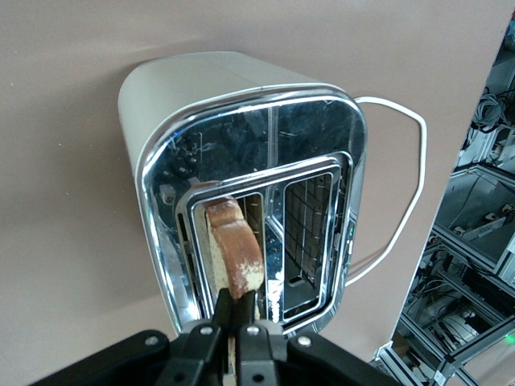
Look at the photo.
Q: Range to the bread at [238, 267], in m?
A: I'd say 0.154 m.
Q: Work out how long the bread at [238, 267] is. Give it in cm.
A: Around 5.4 cm long.
